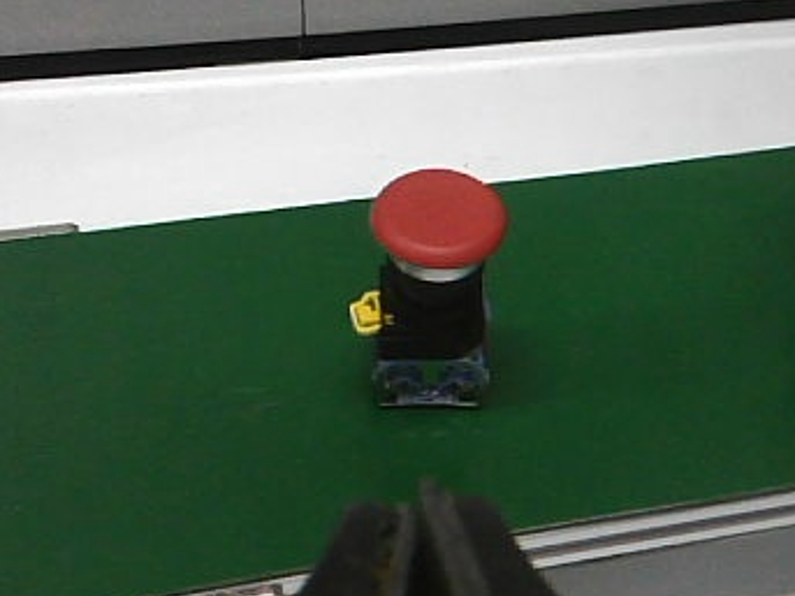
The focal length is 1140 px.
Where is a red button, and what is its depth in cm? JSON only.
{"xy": [441, 221], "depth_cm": 31.0}
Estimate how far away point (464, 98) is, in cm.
57.9
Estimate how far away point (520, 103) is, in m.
0.578
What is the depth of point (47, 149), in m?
0.538
